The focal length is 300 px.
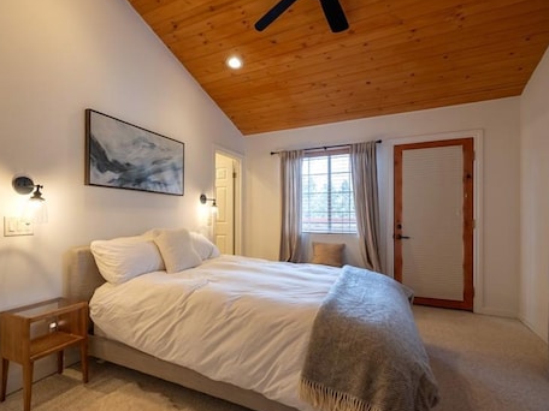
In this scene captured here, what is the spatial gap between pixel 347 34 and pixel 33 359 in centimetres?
375

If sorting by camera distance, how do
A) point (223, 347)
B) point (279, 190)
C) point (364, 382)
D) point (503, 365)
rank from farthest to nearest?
point (279, 190) → point (503, 365) → point (223, 347) → point (364, 382)

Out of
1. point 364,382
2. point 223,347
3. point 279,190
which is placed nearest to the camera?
point 364,382

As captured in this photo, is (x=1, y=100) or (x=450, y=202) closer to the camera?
(x=1, y=100)

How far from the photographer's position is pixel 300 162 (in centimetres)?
479

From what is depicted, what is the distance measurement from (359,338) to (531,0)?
10.5ft

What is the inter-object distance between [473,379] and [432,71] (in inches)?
119

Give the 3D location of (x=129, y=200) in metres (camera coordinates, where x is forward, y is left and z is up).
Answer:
(2.93, 1.48, 0.05)

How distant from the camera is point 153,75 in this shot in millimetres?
3277

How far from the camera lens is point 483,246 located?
401cm

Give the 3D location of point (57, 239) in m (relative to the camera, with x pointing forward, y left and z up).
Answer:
(2.21, 1.72, -0.27)

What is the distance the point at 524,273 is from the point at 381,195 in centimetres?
174

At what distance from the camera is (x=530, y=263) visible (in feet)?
11.7

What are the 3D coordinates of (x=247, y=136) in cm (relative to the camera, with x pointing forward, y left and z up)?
(515, 49, 116)

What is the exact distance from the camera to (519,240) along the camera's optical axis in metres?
3.87

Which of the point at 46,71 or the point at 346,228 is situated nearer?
the point at 46,71

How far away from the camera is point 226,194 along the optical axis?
5.10m

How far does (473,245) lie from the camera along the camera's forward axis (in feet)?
13.2

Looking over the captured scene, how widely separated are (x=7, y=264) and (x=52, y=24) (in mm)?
1861

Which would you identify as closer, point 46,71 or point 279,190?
point 46,71

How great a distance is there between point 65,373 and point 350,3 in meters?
3.91

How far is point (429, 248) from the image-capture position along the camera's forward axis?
4196mm

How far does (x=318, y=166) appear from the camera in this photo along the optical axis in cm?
476
